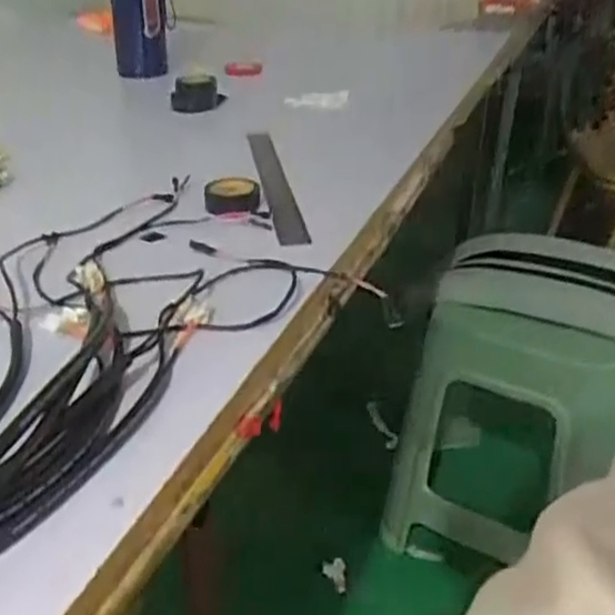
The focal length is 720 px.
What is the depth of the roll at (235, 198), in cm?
61.5
